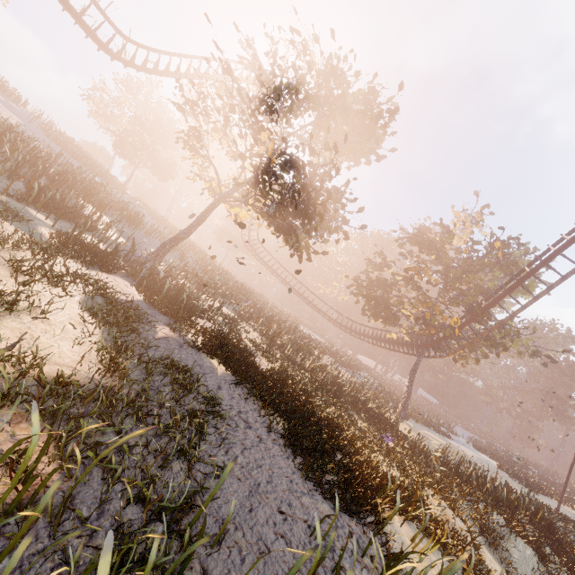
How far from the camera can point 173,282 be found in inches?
648

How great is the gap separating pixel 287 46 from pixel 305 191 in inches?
288

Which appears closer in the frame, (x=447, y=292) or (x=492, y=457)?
(x=447, y=292)

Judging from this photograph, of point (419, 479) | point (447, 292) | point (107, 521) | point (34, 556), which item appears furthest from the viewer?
point (447, 292)

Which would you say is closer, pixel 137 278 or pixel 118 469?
pixel 118 469

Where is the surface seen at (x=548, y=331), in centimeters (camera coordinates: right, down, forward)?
(6531, 1090, 7194)

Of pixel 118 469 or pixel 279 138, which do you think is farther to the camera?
pixel 279 138

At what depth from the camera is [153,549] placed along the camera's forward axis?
238 cm

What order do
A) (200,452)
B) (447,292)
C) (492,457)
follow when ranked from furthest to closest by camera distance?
(492,457) > (447,292) > (200,452)

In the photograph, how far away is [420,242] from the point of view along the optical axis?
25.4m

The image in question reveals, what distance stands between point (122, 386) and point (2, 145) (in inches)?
707

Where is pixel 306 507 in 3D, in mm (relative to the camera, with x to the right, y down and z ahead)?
(358, 4071, 5328)

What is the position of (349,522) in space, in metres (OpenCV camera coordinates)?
(1.25, 4.69, 5.74)

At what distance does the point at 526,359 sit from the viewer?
76.7 m

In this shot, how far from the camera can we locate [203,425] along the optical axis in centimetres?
571

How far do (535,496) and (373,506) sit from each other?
29.3 m

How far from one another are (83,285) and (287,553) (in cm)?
825

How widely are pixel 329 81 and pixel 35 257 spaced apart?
1403cm

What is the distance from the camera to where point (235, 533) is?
3.81 metres

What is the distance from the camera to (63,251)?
922 cm

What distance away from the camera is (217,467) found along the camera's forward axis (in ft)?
15.8

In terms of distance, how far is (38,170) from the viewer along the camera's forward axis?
14.8 metres

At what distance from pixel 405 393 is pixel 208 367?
77.4 ft
